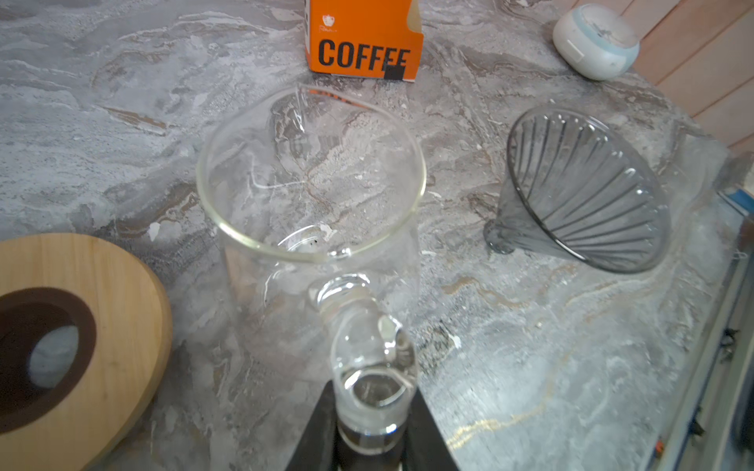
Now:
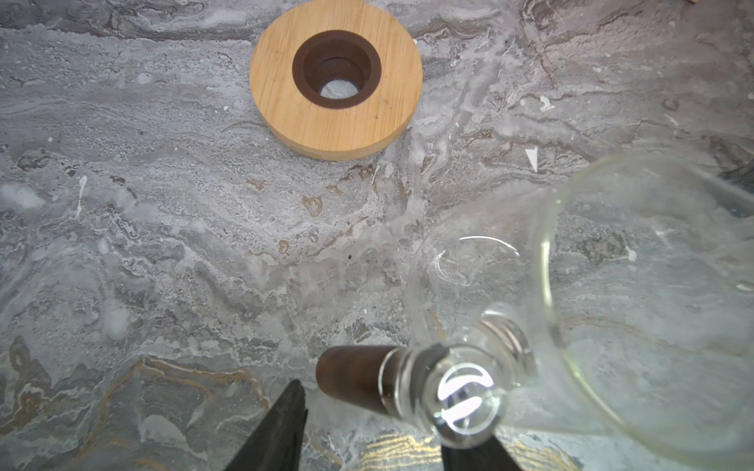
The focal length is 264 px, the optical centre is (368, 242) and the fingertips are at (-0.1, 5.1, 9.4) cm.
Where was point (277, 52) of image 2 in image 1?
out of view
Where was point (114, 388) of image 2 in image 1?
out of view
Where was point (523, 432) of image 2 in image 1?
out of view
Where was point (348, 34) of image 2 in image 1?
[24, 294]
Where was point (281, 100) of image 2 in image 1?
out of view
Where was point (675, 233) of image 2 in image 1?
[475, 300]
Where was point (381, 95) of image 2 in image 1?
[105, 358]
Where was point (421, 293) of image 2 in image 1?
out of view
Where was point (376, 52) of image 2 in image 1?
[79, 299]
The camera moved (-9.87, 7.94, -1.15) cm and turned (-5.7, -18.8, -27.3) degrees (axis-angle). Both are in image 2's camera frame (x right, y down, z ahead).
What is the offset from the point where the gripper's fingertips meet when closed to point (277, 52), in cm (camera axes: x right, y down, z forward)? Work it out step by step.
Same point in image 1: out of view, so can't triangulate
Estimated depth: about 18.8 cm
Right of the camera: about -6.5 cm
Down from the camera: about -12.7 cm
Offset = (right, down, depth) - fingertips = (-6.5, -12.7, 18.8) - (-0.1, 5.1, 9.4) = (-6.4, -17.8, 9.4) cm
Is that point where the fingertips would close? no
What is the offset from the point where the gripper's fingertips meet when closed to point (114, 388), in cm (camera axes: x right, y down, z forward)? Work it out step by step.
Same point in image 1: out of view, so can't triangulate
Estimated depth: about 15.7 cm
Right of the camera: about -15.2 cm
Down from the camera: about 8.1 cm
Offset = (right, down, depth) - fingertips = (-15.2, 8.1, 15.7) - (-0.1, 5.1, 9.4) = (-15.1, 3.0, 6.3) cm
Is that point where the fingertips would close? no
